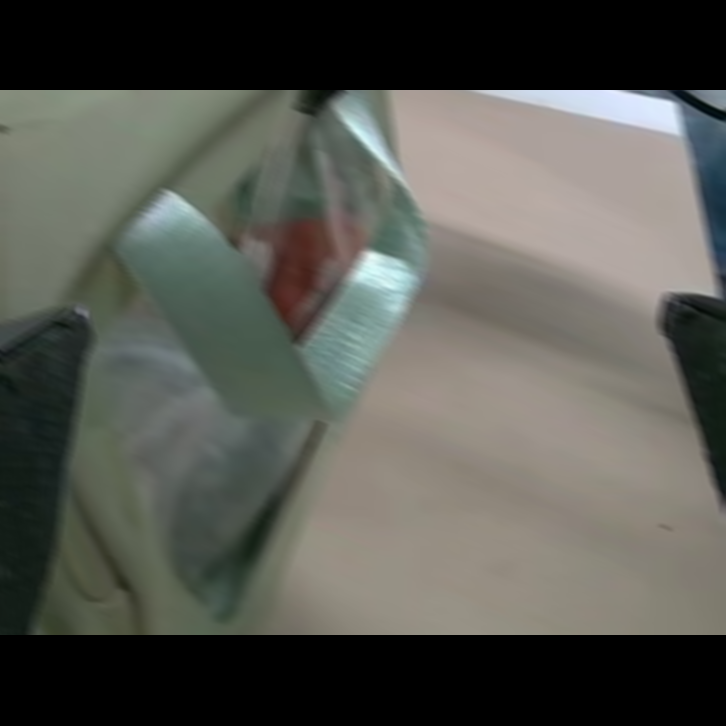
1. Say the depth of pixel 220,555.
23.4 cm
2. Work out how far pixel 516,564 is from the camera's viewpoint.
31.6 cm
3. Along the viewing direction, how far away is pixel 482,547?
32.0 cm
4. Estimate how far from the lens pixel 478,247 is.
49.4 cm
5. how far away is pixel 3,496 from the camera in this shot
7.5 cm
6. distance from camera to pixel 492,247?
49.7 cm
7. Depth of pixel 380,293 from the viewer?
27.3 cm
